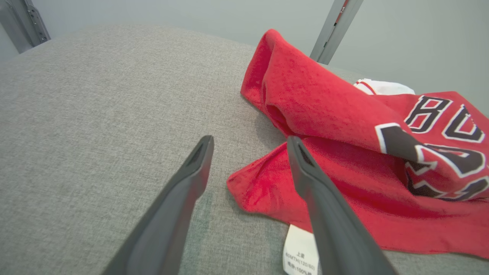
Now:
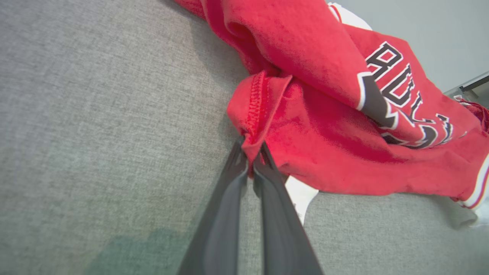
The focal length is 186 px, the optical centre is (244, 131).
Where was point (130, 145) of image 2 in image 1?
[221, 236]
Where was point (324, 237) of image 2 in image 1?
out of view
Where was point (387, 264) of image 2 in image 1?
out of view
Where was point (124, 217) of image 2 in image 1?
out of view
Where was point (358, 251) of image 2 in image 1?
out of view
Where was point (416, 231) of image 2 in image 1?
out of view
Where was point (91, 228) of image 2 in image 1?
out of view
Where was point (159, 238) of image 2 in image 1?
out of view
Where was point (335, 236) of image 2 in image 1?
out of view
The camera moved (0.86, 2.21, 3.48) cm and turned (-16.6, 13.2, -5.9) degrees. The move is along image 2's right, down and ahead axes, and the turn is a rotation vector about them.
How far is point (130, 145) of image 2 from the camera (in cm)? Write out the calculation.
Same point in image 1: (221, 236)
Lens distortion: small
Without the rotation = (221, 236) rotated by (16.6, -13.2, 5.9) degrees = (173, 172)
Parallax in x = 173 − 130 = 43 px
Pixels from centre = 173 − 244 = -71 px
Depth = (focal length × move right − pixels from centre × move ahead) / parallax = (186 × 0.86 − (-71) × 3.48) / 43 = (159.96 − (-247.08)) / 43 = 407.04 / 43 = 9.5 cm
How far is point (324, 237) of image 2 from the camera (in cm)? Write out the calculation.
Same point in image 1: out of view, so can't triangulate
Depth ≈ 12.5 cm
